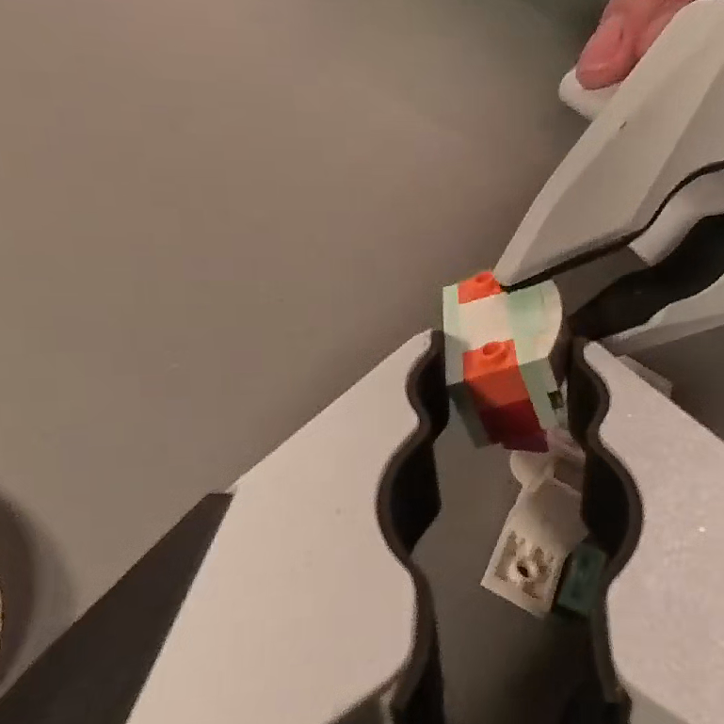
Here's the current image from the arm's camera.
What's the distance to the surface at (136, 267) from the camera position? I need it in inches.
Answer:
7.8 inches
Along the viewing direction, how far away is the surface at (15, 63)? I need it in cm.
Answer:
22.5 centimeters
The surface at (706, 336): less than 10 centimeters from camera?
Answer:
No
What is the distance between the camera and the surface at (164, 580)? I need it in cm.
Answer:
8.7 centimeters
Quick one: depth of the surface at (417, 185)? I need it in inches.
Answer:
9.1 inches
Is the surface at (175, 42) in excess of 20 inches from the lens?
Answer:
No
